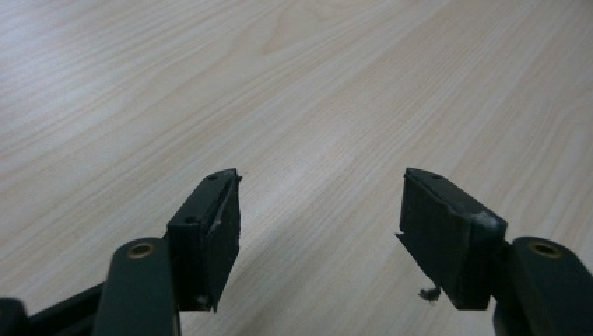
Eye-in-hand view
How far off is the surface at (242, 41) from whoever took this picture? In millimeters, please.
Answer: Around 201 millimeters.
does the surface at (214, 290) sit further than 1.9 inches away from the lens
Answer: yep
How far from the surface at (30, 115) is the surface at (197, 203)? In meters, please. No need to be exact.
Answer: approx 0.14 meters
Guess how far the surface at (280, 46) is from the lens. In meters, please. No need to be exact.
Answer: Looks like 0.20 meters.
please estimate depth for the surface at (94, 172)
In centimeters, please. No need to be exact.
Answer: The camera is 14 centimeters from the surface at (94, 172).
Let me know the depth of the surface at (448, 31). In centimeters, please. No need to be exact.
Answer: Looks like 23 centimeters.
